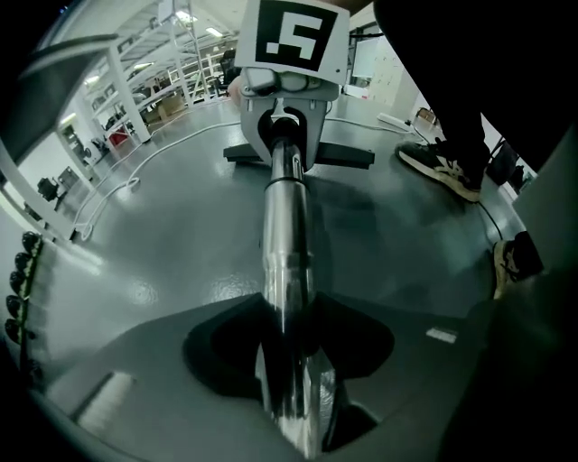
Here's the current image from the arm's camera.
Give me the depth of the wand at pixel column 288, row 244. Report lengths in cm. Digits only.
9.7

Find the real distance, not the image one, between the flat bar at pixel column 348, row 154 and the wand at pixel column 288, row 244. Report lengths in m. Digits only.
0.171

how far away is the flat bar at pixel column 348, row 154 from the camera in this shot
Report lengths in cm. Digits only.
18.0

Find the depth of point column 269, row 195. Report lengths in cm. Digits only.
11.9

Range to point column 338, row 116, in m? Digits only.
0.451

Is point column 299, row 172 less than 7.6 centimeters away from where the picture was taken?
no

